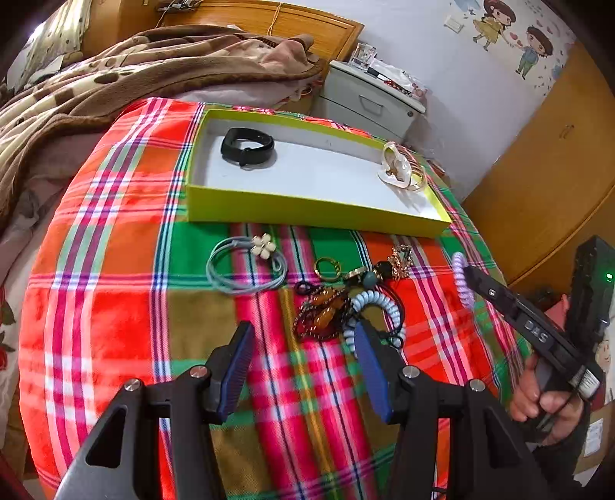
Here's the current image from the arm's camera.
Tell me which of the surface at (214, 180) and the surface at (448, 139) is more distant from the lens. Answer: the surface at (448, 139)
In this picture, how far from the camera is the surface at (206, 119)? Answer: 0.20 metres
Which is the more faraway one, the surface at (409, 351) or the surface at (366, 258)? Answer: the surface at (366, 258)
Along the viewing direction, how far away is the surface at (342, 186)? Answer: 0.25 metres
Please report the distance between the lens and the surface at (501, 278). Answer: 0.29 metres
If you stretched a string from the surface at (501, 278) straight to the surface at (448, 139), how long would it be? Answer: 1.15 metres
